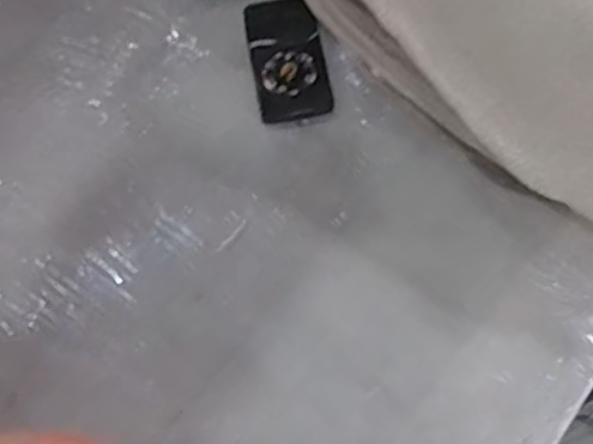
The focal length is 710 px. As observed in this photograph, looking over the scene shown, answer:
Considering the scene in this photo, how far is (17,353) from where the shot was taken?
0.669 meters

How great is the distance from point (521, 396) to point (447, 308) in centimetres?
10.2

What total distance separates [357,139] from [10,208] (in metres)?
0.359

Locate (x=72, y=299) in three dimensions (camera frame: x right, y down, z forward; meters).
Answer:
(-0.214, 0.076, 0.692)

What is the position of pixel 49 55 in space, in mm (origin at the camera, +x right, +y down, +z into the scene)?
(-296, -200, 883)

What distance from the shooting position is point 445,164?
2.290 ft

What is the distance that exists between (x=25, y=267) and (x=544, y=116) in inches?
19.84

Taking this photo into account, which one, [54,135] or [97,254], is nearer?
[97,254]

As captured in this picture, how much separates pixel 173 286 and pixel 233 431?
0.156 m

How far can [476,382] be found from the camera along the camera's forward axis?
0.611 metres

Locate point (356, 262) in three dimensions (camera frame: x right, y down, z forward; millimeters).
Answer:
(59, 40, 676)

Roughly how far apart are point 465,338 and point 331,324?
12.3cm

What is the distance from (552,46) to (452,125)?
0.572 ft

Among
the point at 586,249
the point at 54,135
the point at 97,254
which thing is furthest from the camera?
the point at 54,135

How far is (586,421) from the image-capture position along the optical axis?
1.291 metres

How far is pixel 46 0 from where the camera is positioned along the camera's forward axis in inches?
36.55

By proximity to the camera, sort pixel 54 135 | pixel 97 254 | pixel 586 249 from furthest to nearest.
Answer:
pixel 54 135 > pixel 97 254 > pixel 586 249

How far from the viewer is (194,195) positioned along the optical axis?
73.4 centimetres

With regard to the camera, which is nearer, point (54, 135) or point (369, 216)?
point (369, 216)

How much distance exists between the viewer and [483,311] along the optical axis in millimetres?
639

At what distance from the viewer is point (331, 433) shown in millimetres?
605

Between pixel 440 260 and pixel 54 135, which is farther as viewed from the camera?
pixel 54 135

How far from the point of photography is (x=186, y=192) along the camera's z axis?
737 millimetres
